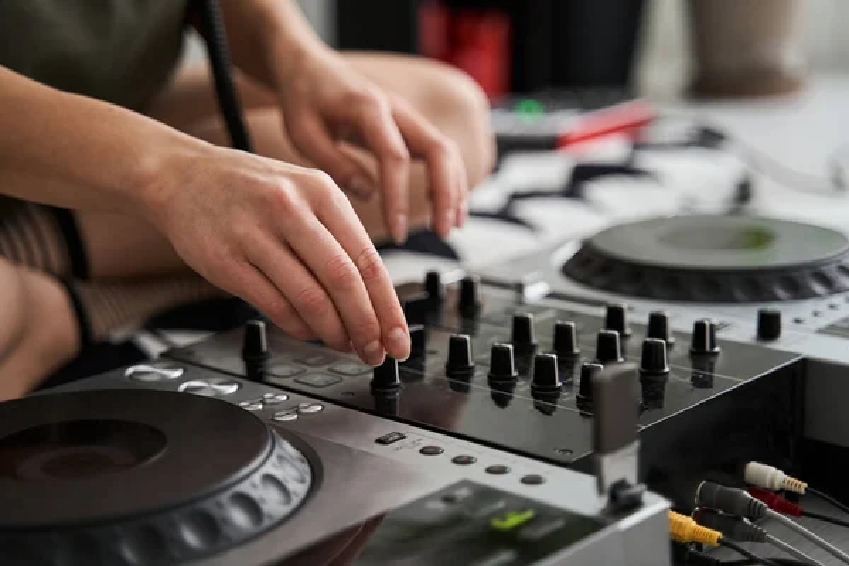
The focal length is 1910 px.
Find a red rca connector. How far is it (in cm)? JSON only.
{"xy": [776, 501], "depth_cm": 102.2}
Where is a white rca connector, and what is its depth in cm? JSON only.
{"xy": [771, 478], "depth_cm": 102.8}
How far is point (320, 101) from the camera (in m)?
1.38
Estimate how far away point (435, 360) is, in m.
1.08
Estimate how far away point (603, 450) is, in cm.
85.2
